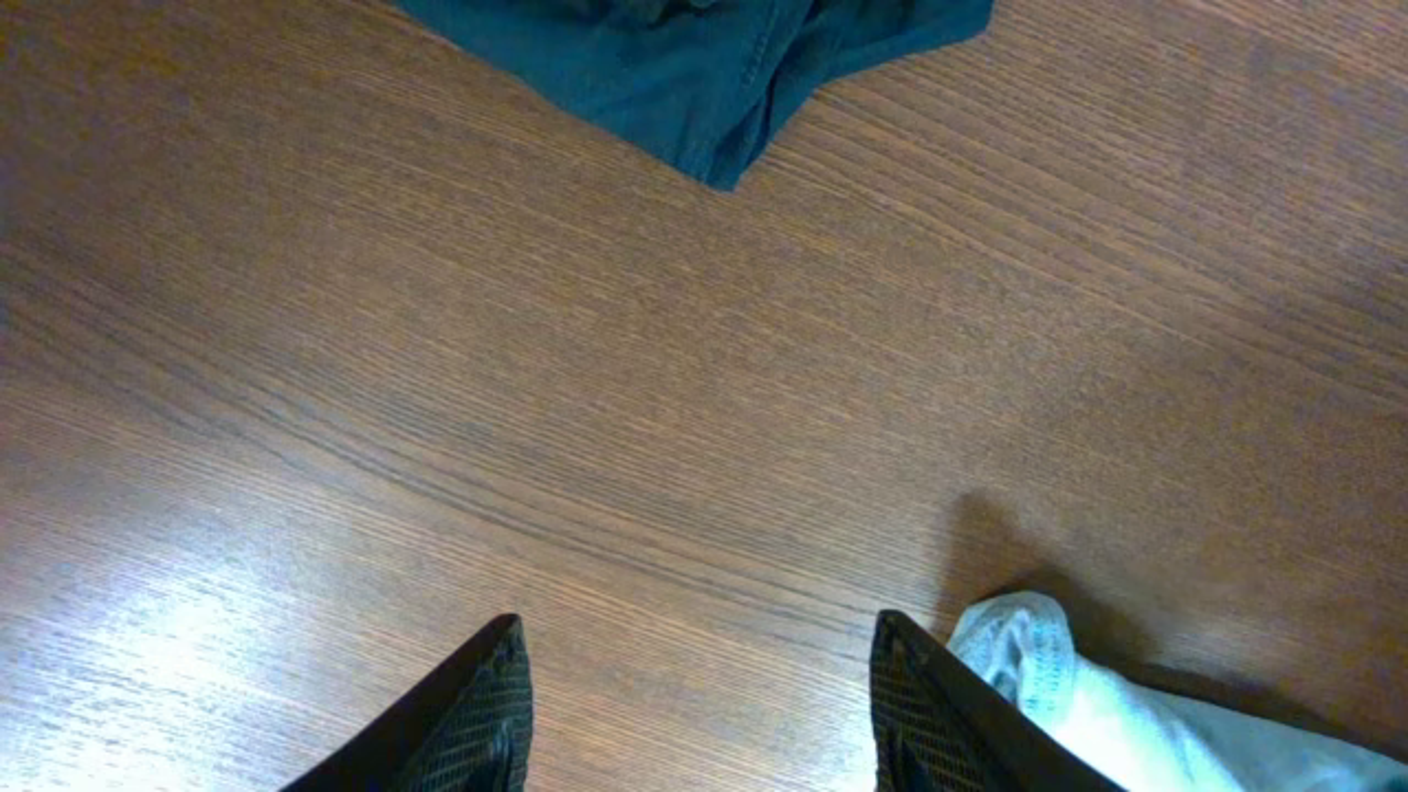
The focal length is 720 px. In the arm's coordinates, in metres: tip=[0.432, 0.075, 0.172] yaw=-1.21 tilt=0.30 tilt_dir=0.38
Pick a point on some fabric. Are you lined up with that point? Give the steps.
Fabric: pixel (691, 73)
Spot straight below the gripper: (707, 412)
Error right in the picture: about -0.005 m
Error up in the picture: about 0.111 m
Picture right, in the arm's axes = (cos(yaw), sin(yaw)) = (cos(-1.21), sin(-1.21)) = (0.353, -0.936)
Picture up, in the arm's axes = (-sin(yaw), cos(yaw)) = (0.936, 0.353)
Move = error right * picture right + error up * picture up = -0.005 * (0.353, -0.936) + 0.111 * (0.936, 0.353) = (0.102, 0.044) m
Goal = tip + move = (0.432, 0.075) + (0.102, 0.044) = (0.534, 0.119) m
Length of the move = sqrt(0.102^2 + 0.044^2) = 0.111 m
Lined up (within 0.02 m)? 0.111 >= 0.02, so no
